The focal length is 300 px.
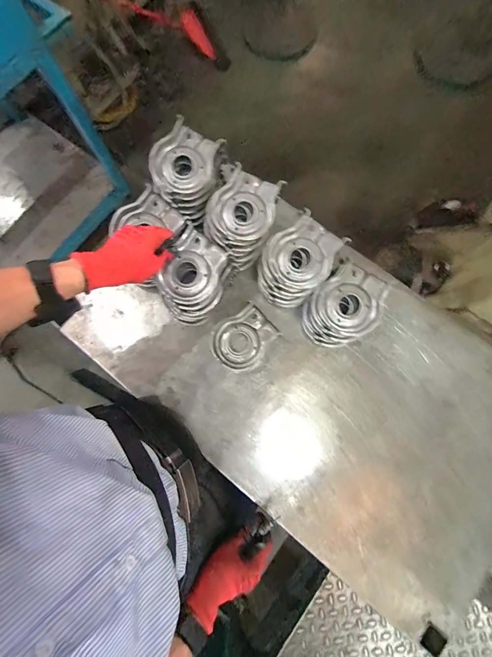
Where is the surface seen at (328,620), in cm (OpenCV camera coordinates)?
(23.7, 83.2, 84.8)

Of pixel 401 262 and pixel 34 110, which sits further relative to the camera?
pixel 34 110

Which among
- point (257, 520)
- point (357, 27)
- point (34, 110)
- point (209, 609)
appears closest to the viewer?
point (209, 609)

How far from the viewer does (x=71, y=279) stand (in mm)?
376

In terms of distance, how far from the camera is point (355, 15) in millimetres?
1708

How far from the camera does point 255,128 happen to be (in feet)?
5.960

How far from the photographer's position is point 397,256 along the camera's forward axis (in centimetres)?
124.3

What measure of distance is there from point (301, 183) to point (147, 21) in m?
1.144

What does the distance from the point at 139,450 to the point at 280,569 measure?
1046 millimetres

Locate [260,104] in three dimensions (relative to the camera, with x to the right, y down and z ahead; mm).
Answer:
(83, -1328, 1760)

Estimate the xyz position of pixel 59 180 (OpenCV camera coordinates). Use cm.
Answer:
(-79.9, -63.4, 127.4)

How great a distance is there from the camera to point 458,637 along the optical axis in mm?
839

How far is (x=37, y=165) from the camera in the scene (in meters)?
1.315

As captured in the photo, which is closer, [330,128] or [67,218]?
[67,218]

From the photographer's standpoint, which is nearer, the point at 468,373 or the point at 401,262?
the point at 468,373

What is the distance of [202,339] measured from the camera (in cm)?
57.3

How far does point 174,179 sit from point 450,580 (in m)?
0.812

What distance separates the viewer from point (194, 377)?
56.2 centimetres

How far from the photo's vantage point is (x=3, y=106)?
1338 millimetres

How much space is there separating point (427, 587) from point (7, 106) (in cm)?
216.6

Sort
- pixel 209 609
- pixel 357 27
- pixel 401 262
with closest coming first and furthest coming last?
pixel 209 609 → pixel 401 262 → pixel 357 27

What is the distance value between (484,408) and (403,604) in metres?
0.359

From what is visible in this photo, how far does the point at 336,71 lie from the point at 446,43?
877 millimetres
